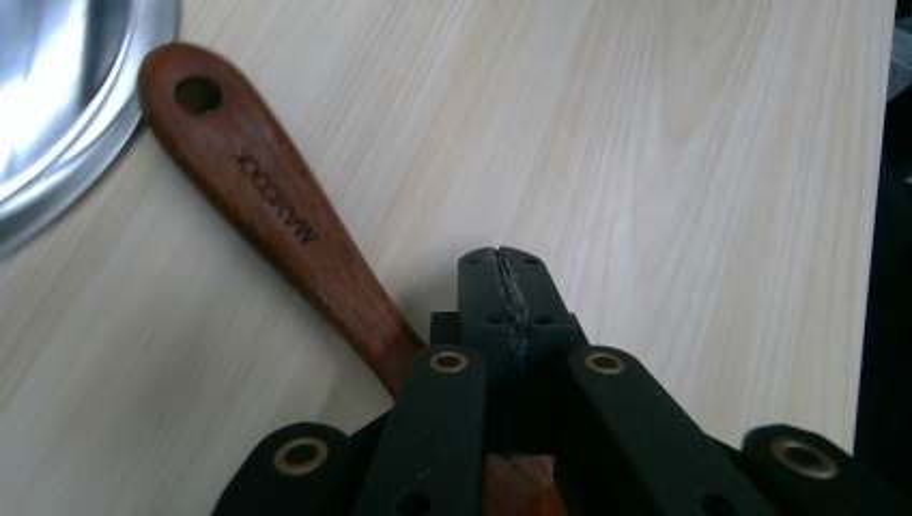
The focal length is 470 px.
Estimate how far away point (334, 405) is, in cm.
10.3
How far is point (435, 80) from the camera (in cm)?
12.6
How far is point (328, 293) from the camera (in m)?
0.097
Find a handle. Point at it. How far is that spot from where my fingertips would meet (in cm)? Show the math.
Where the fingertips would meet: pixel (495, 289), depth ≈ 11.4 cm
Handle: pixel (214, 123), depth ≈ 9.9 cm
Ahead = object depth - fingertip depth = 9.9 - 11.4 = -1.5 cm
Right of the fingertips ≈ -6.1 cm
Down from the fingertips ≈ -3.6 cm
Distance = sqrt(ahead^2 + right^2 + down^2) = sqrt((-1.5)^2 + (-6.1)^2 + (-3.6)^2) = 7.2 cm
